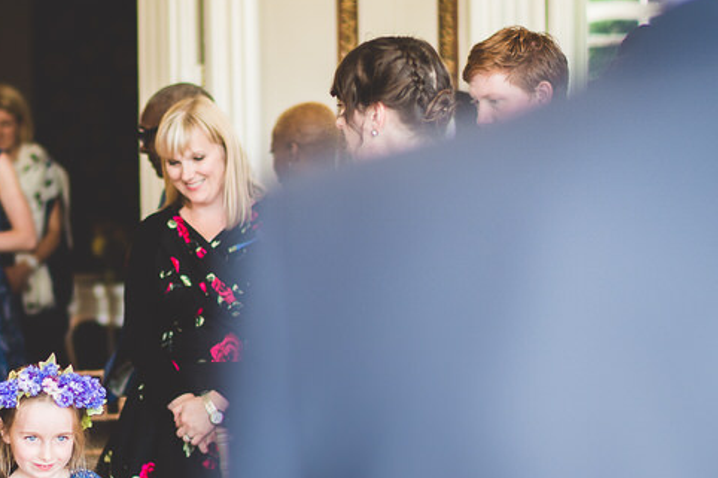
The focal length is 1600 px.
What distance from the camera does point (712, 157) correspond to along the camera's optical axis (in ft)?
2.50

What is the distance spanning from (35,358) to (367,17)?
2246 millimetres

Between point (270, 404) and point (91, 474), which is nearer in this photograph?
point (270, 404)

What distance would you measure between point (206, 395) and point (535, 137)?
10.3ft

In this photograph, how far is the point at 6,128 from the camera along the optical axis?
23.6 feet

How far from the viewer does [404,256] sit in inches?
32.0

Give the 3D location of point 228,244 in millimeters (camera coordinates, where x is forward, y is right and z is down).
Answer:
(3928, -320, 14)

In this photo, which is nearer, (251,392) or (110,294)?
(251,392)

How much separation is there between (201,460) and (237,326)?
0.35 meters

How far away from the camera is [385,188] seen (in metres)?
0.83

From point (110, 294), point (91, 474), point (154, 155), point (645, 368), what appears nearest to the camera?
point (645, 368)

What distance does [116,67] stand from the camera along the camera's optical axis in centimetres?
1482

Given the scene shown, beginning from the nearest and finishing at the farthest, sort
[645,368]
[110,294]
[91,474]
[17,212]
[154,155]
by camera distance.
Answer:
[645,368] < [91,474] < [154,155] < [17,212] < [110,294]

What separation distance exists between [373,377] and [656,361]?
0.47 feet

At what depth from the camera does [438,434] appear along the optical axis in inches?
31.0

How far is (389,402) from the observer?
81 centimetres

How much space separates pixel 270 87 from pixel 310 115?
1829 mm

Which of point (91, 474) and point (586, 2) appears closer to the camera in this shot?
point (91, 474)

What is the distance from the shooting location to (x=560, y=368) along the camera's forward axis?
2.53ft

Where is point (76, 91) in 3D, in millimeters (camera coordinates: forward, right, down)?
(14840, -2631, -1378)

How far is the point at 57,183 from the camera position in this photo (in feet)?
25.0

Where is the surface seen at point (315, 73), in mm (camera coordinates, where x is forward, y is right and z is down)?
(6643, -183, -681)

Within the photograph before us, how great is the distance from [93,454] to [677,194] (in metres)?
4.28
